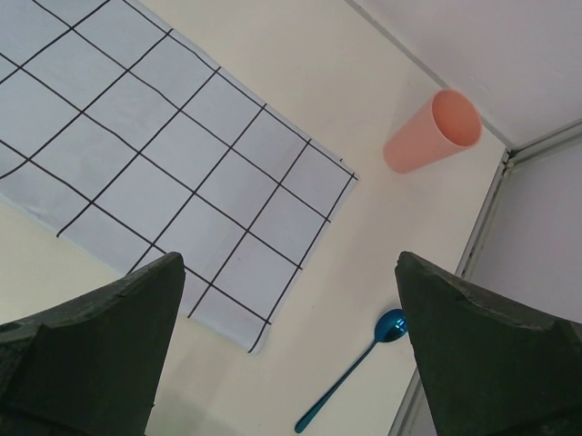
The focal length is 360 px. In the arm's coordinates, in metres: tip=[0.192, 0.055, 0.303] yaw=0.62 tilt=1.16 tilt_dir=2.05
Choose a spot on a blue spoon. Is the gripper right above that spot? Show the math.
Blue spoon: pixel (391, 329)
Going straight down, the gripper lands at: (212, 290)
Error right in the image ≈ 0.239 m
Error up in the image ≈ -0.048 m
Image right, in the arm's axes = (cos(yaw), sin(yaw)) = (cos(0.62), sin(0.62)) = (0.814, 0.581)
Image up, in the arm's axes = (-sin(yaw), cos(yaw)) = (-0.581, 0.814)
Move = error right × image right + error up × image up = 0.239 × (0.814, 0.581) + (-0.048) × (-0.581, 0.814) = (0.222, 0.100) m
Target = tip + move = (0.192, 0.055) + (0.222, 0.100) = (0.414, 0.155) m
Length of the move = √(0.222² + 0.100²) = 0.243 m
Lined up (within 0.02 m)? 0.243 ≥ 0.02, so no
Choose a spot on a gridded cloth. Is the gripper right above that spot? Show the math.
Gridded cloth: pixel (138, 149)
Going straight down, the gripper lands at: (212, 290)
Error right in the image ≈ -0.099 m
Error up in the image ≈ 0.171 m
Image right, in the arm's axes = (cos(yaw), sin(yaw)) = (cos(0.62), sin(0.62)) = (0.814, 0.581)
Image up, in the arm's axes = (-sin(yaw), cos(yaw)) = (-0.581, 0.814)
Move = error right × image right + error up × image up = -0.099 × (0.814, 0.581) + 0.171 × (-0.581, 0.814) = (-0.180, 0.082) m
Target = tip + move = (0.192, 0.055) + (-0.180, 0.082) = (0.012, 0.137) m
Length of the move = √((-0.180)² + 0.082²) = 0.198 m
Lined up (within 0.02 m)? 0.198 ≥ 0.02, so no
